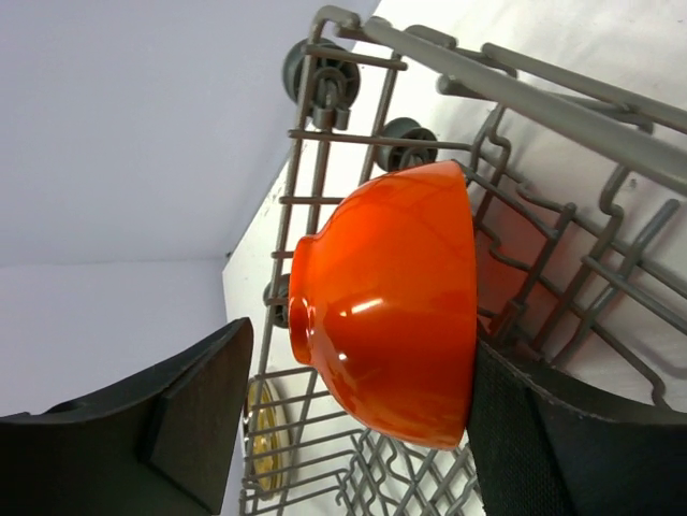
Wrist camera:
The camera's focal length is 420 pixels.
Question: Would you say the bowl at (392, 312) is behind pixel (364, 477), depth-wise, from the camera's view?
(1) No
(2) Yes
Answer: (1) No

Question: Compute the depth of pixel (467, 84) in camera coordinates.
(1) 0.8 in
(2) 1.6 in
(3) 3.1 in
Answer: (3) 3.1 in

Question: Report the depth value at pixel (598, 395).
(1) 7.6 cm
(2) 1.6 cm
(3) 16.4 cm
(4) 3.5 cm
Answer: (1) 7.6 cm

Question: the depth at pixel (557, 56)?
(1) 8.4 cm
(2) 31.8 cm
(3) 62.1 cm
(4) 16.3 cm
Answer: (4) 16.3 cm

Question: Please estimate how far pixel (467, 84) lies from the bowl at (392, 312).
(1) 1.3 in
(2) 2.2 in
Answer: (2) 2.2 in

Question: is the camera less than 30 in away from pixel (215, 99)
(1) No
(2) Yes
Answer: (2) Yes

